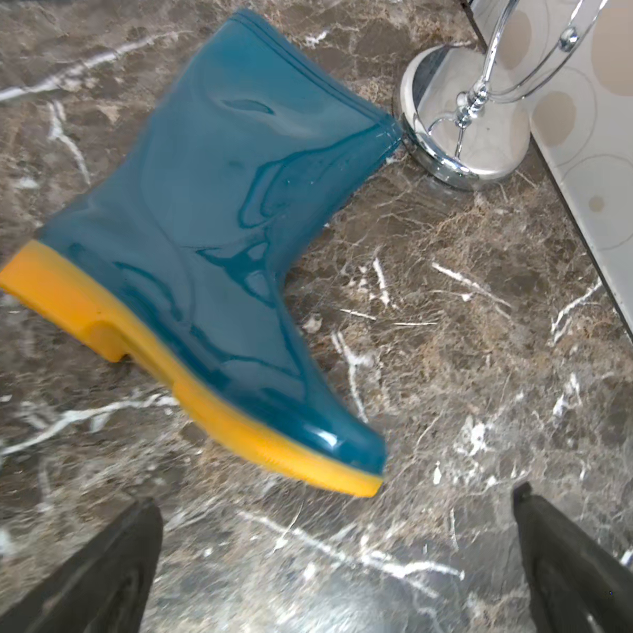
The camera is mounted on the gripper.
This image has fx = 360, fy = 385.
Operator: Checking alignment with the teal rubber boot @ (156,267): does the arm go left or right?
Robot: left
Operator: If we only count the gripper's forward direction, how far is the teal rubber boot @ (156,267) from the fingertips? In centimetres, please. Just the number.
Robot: 13.5
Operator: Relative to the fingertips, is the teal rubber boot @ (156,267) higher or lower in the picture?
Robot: higher
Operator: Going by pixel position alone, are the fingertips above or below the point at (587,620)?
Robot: above
